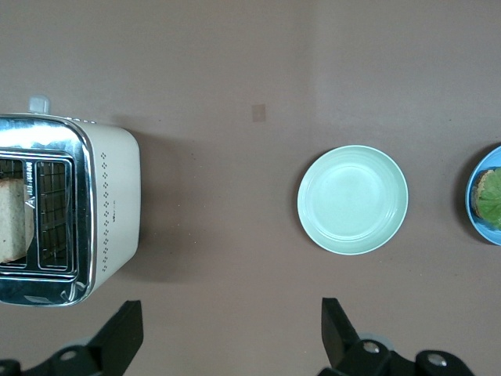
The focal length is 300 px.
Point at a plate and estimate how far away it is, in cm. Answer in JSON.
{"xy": [354, 193], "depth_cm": 55.3}
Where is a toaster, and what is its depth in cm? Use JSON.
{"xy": [70, 172], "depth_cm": 36.9}
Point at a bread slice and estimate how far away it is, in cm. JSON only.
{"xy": [16, 215], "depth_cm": 37.9}
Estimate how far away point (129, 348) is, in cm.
13.5
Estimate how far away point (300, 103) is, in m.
0.537
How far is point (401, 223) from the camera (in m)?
0.547
